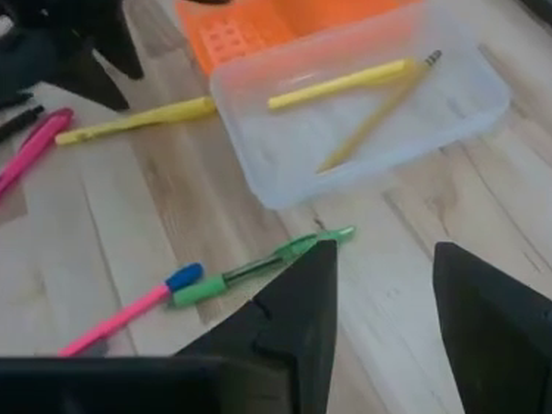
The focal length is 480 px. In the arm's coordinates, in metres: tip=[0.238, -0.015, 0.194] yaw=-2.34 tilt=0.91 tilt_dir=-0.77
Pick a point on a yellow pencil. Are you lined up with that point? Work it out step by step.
Yellow pencil: pixel (342, 153)
Going straight down, the gripper lands at: (358, 394)
Error right in the image ~ -0.012 m
Error up in the image ~ 0.178 m
Image right, in the arm's axes = (cos(yaw), sin(yaw)) = (cos(-2.34), sin(-2.34)) = (-0.696, -0.718)
Image up, in the arm's axes = (-sin(yaw), cos(yaw)) = (0.718, -0.696)
Move = error right * image right + error up * image up = -0.012 * (-0.696, -0.718) + 0.178 * (0.718, -0.696) = (0.136, -0.115) m
Goal = tip + move = (0.238, -0.015) + (0.136, -0.115) = (0.374, -0.130) m
Length of the move = sqrt(0.136**2 + (-0.115)**2) = 0.178 m
Lined up (within 0.02 m)? 0.178 >= 0.02, so no
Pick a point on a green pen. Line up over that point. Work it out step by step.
Green pen: pixel (214, 286)
Going straight down, the gripper lands at: (358, 394)
Error right in the image ~ -0.098 m
Error up in the image ~ 0.065 m
Image right, in the arm's axes = (cos(yaw), sin(yaw)) = (cos(-2.34), sin(-2.34)) = (-0.696, -0.718)
Image up, in the arm's axes = (-sin(yaw), cos(yaw)) = (0.718, -0.696)
Move = error right * image right + error up * image up = -0.098 * (-0.696, -0.718) + 0.065 * (0.718, -0.696) = (0.115, 0.025) m
Goal = tip + move = (0.238, -0.015) + (0.115, 0.025) = (0.353, 0.010) m
Length of the move = sqrt(0.115**2 + 0.025**2) = 0.118 m
Lined up already (within 0.02 m)? 0.118 >= 0.02, so no
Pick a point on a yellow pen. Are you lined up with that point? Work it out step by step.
Yellow pen: pixel (187, 109)
Going straight down, the gripper lands at: (358, 394)
Error right in the image ~ -0.144 m
Error up in the image ~ 0.220 m
Image right, in the arm's axes = (cos(yaw), sin(yaw)) = (cos(-2.34), sin(-2.34)) = (-0.696, -0.718)
Image up, in the arm's axes = (-sin(yaw), cos(yaw)) = (0.718, -0.696)
Move = error right * image right + error up * image up = -0.144 * (-0.696, -0.718) + 0.220 * (0.718, -0.696) = (0.258, -0.050) m
Goal = tip + move = (0.238, -0.015) + (0.258, -0.050) = (0.496, -0.065) m
Length of the move = sqrt(0.258**2 + (-0.050)**2) = 0.263 m
Lined up (within 0.02 m)? 0.263 >= 0.02, so no
